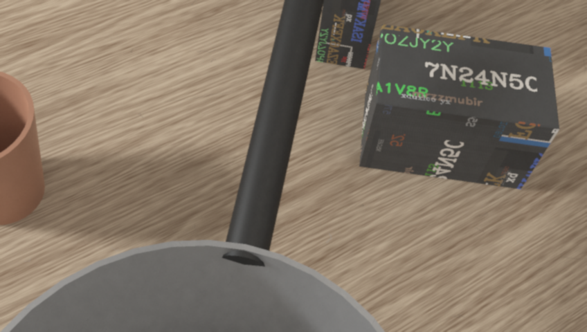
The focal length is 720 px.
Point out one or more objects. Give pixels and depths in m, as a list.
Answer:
- box (458, 107): 0.448 m

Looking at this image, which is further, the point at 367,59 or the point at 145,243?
the point at 367,59

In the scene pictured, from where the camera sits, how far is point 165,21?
570 mm

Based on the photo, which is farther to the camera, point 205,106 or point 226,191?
point 205,106

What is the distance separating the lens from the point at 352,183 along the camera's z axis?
1.634 ft

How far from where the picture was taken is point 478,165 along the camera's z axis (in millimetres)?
487

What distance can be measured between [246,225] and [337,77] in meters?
0.237

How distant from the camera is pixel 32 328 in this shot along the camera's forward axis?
0.322 m

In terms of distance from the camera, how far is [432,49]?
474 millimetres

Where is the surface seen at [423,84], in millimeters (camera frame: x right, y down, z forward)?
(83, -52, 456)

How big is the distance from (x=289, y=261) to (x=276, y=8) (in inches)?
12.07

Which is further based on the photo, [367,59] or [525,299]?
[367,59]

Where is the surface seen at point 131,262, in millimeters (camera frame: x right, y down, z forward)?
(-76, 45, 335)

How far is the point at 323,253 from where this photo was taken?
18.36 inches

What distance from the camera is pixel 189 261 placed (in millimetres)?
347

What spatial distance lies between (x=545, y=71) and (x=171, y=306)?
0.927 feet

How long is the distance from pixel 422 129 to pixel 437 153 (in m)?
0.028

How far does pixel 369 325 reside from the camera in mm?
322
